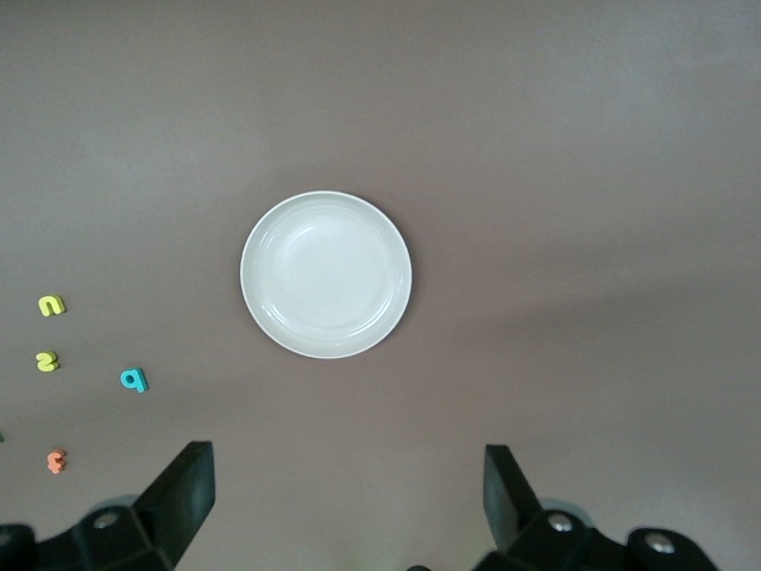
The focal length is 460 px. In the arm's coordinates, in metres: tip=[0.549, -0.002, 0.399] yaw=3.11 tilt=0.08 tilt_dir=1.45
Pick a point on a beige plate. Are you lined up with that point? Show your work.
Beige plate: at (327, 274)
Going straight down, the gripper lands at: (373, 273)
Gap right in the image ≈ -0.055 m
Gap up in the image ≈ 0.000 m
Image right, in the arm's axes = (cos(yaw), sin(yaw)) = (cos(3.11), sin(3.11)) = (-1.000, 0.032)
Image up, in the arm's axes = (-sin(yaw), cos(yaw)) = (-0.032, -1.000)
Move = gap right · image right + gap up · image up = -0.055 · (-1.000, 0.032) + 0.000 · (-0.032, -1.000) = (0.055, -0.002) m
Goal = tip + move = (0.549, -0.002) + (0.055, -0.002) = (0.604, -0.004) m
Length of the move = √(0.055² + (-0.002)²) = 0.055 m
Lined up (within 0.02 m)? 0.055 ≥ 0.02, so no
